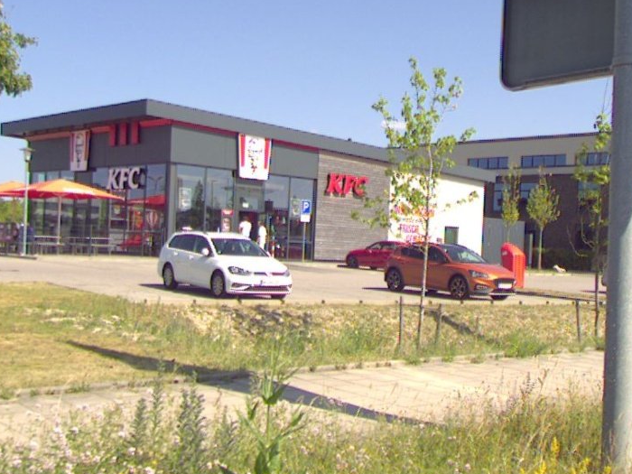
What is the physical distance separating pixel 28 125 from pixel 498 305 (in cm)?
3108

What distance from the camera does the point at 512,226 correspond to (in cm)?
4794

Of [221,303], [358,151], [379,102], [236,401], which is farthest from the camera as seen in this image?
[358,151]

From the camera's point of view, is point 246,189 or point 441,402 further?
point 246,189

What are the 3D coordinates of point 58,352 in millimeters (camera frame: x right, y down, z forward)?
(-2817, 1214, 9751)

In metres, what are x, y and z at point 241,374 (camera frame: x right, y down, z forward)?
(-0.73, 1.30, 8.77)

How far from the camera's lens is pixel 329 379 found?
8737mm

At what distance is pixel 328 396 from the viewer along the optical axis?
7.96 metres

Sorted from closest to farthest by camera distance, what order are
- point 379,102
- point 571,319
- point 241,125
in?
point 379,102, point 571,319, point 241,125

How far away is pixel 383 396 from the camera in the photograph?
8.02 meters

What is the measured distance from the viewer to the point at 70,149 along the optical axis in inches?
1791

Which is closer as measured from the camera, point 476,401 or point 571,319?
point 476,401

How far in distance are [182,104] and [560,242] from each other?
33.9 metres

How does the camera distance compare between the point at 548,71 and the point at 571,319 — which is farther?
the point at 571,319

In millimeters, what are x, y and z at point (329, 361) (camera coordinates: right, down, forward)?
(153, 1319, 9810)

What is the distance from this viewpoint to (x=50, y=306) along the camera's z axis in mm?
14239

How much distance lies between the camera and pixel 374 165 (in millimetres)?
47965

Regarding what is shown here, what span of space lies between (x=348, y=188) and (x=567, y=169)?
2341cm

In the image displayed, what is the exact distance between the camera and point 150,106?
38104 mm

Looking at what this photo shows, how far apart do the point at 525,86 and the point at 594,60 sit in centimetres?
66

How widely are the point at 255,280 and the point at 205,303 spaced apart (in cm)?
180

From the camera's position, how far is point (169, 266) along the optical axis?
2267 cm

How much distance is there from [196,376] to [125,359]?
1.28 meters
